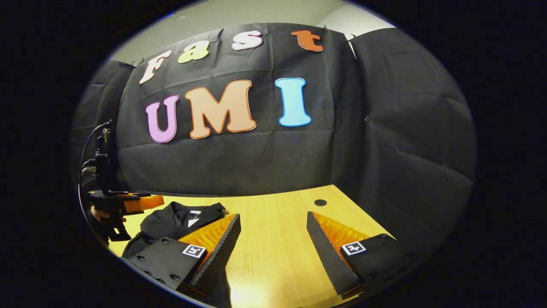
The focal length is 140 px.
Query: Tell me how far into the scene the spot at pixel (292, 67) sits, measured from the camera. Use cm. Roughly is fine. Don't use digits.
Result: Fifty-eight centimetres
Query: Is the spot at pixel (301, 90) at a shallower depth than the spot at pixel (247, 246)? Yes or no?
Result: No
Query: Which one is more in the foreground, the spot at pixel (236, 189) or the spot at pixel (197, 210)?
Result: The spot at pixel (197, 210)
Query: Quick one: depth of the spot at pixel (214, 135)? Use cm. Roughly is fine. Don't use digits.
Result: Sixty-six centimetres
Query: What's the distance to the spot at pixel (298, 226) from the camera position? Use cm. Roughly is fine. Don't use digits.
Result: Forty-three centimetres
